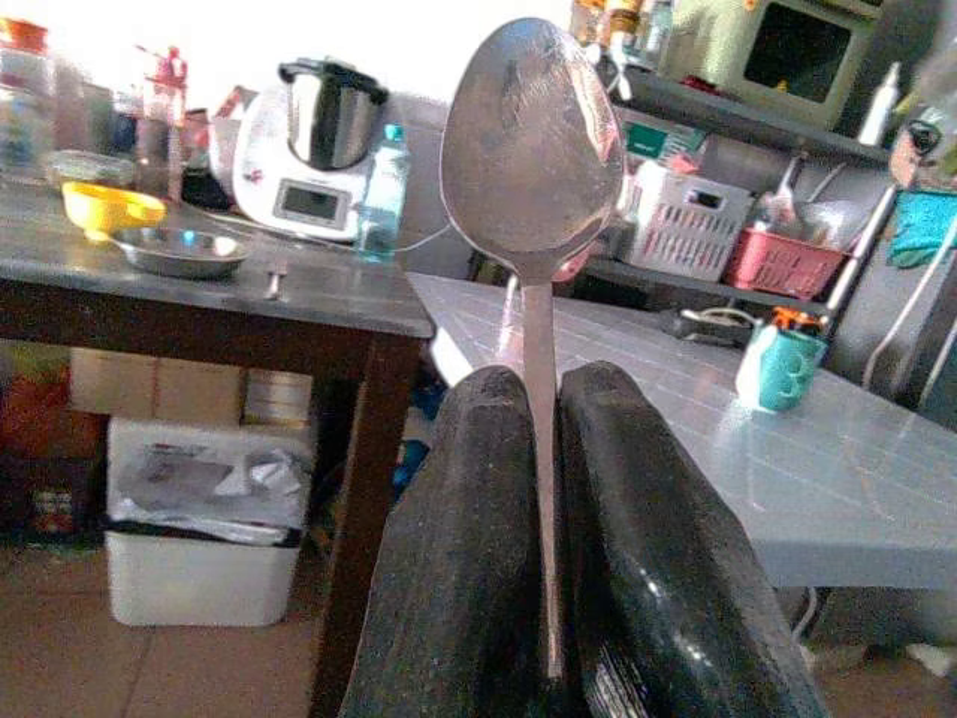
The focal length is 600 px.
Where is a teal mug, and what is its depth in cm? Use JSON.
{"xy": [782, 358], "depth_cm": 72.8}
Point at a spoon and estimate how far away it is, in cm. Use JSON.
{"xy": [533, 160], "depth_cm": 12.8}
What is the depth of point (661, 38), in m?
1.136
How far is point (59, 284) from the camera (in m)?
0.650
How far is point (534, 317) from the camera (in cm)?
11.7
